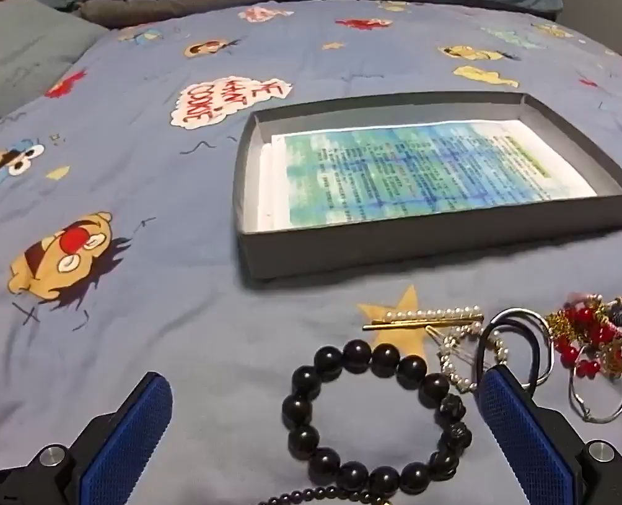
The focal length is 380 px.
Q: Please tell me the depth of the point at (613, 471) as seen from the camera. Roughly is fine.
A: roughly 0.05 meters
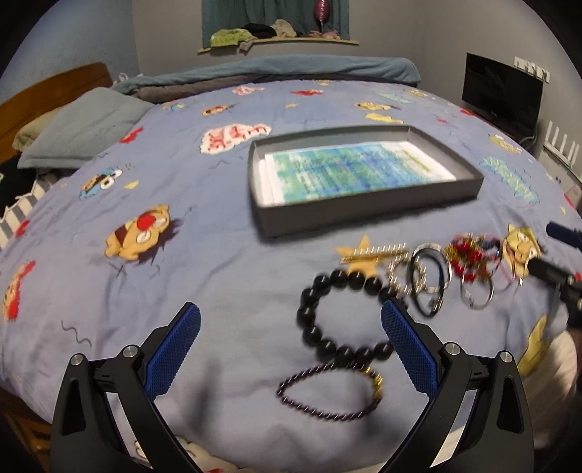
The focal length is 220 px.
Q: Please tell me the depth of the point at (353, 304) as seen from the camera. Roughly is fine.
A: roughly 0.17 meters
